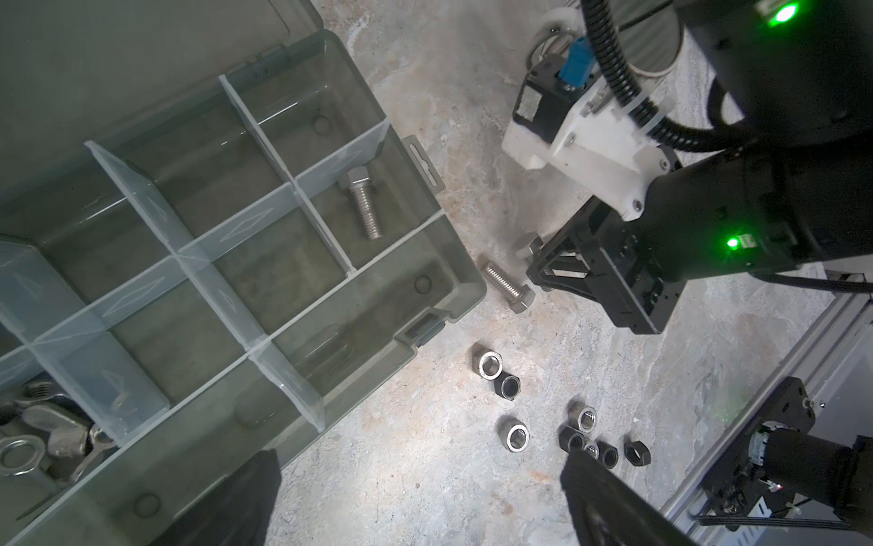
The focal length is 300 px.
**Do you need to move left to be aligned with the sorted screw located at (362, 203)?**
Yes.

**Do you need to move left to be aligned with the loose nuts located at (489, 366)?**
No.

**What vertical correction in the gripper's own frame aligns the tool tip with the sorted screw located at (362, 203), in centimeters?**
Up 3.7 cm.

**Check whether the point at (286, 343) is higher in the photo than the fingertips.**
Yes.

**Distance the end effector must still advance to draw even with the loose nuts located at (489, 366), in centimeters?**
~15.8 cm.

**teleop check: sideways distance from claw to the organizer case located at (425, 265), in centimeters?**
Right 0.6 cm.

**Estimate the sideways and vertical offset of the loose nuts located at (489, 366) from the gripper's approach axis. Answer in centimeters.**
Right 6.4 cm, then down 9.7 cm.

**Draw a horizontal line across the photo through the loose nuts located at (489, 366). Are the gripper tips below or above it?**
Below.

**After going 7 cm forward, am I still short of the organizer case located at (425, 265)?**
Yes.

